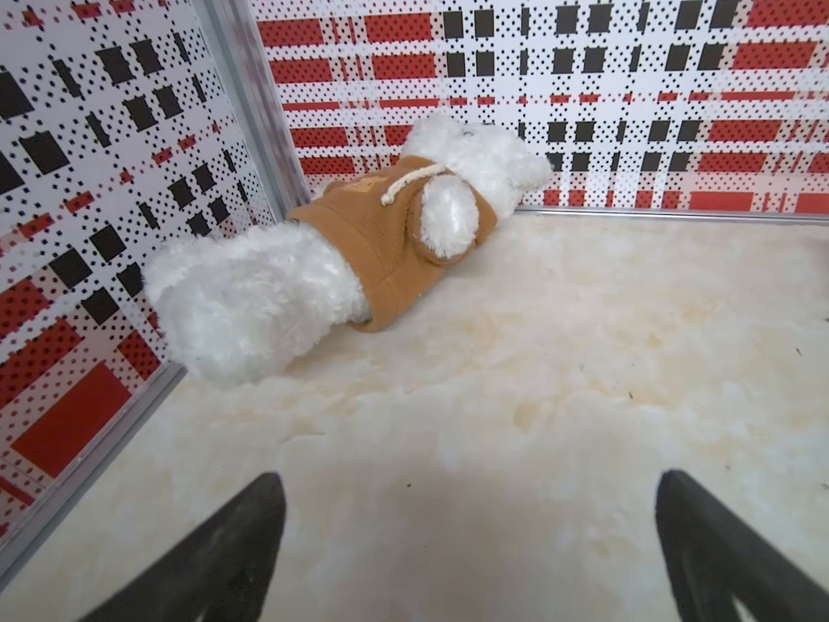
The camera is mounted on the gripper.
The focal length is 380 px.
**Question:** how far sideways is the brown hoodie at (374, 231) from the tool tip
Use mm. A rough figure will do. Digits only. Positive means right.
**Answer:** -62

**Question:** Along the approach direction, how far is the brown hoodie at (374, 231) past the fingertips? Use mm. A rough figure will do. Digits only.
**Answer:** 175

